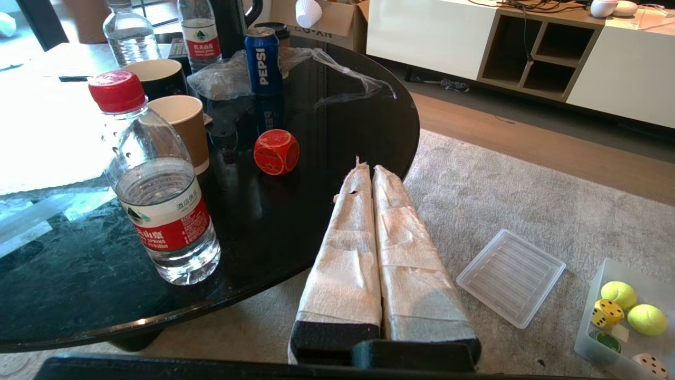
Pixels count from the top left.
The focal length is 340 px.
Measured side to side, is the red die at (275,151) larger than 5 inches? No
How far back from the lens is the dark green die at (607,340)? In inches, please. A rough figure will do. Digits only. 29
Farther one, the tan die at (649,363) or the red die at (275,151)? tan die
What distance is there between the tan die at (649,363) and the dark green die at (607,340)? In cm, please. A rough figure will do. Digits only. 8
